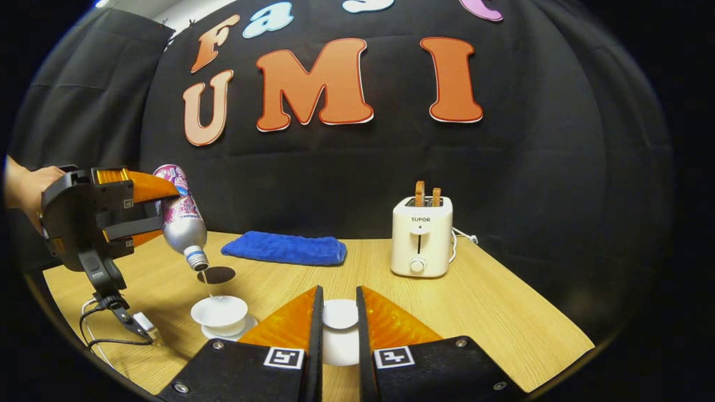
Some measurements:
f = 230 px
Operator: How far away does the spot at x=274, y=240 sit from the point where this was shot? [mm] No need to be exact. Leave out the unit.
Robot: 654
Operator: Is the spot at x=212, y=324 nearer the camera than the spot at x=233, y=242 is?
Robot: yes
Operator: Please tell me whether the spot at x=335, y=218 or the spot at x=224, y=307 is farther from the camera.
Robot: spot at x=335, y=218
Operator: distance camera the spot at x=284, y=136
[mm] No need to be exact. Leave out the unit.
Robot: 632
Operator: Quick one: depth of the spot at x=404, y=57? [mm] No need to be exact. Leave out the unit.
Robot: 487
